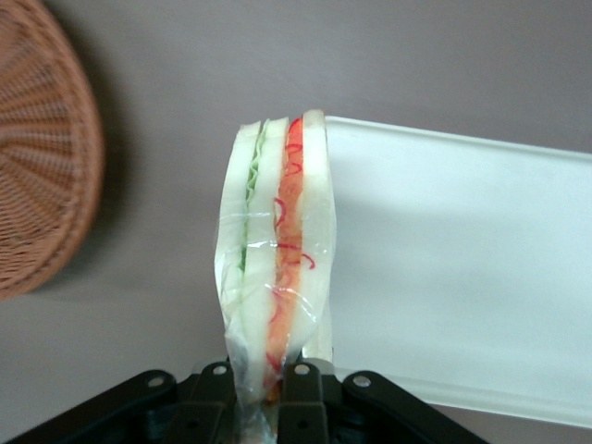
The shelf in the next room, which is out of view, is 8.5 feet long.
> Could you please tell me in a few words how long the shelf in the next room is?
8.5 feet
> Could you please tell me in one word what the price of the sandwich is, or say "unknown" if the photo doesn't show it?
Unknown
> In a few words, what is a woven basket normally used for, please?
Holding or carrying things
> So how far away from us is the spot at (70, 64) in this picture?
~258 mm.
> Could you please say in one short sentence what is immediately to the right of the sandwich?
A white rectangular tray is immediately to the right of the sandwich.
